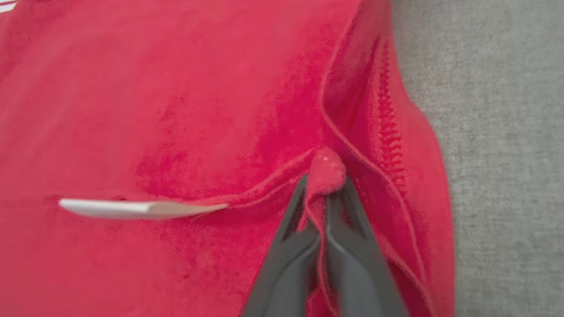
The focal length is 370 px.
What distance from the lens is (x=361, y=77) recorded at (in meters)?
0.110

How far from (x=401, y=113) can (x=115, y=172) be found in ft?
0.369

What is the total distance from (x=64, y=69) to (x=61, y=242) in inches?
4.21

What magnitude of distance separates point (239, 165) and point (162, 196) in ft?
0.107

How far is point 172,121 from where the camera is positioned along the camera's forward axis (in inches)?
5.92

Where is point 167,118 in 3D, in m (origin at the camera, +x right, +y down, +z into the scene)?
(-0.045, -0.016, 0.152)

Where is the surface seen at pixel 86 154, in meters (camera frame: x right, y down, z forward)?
(-0.084, -0.002, 0.168)

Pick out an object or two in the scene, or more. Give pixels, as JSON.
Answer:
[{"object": "hem", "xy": [327, 173]}]

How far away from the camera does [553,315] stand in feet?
0.253

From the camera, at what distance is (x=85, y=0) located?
238mm

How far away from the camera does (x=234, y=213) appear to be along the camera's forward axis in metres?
0.119

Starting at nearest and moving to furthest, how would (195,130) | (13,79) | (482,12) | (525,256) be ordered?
(525,256) < (482,12) < (195,130) < (13,79)

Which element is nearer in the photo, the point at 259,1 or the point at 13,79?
the point at 259,1

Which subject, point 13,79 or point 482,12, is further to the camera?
point 13,79

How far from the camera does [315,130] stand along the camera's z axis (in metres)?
0.114

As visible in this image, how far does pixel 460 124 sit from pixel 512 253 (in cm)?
3.7

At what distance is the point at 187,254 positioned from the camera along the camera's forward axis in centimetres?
12.2

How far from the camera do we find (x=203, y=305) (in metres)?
0.112
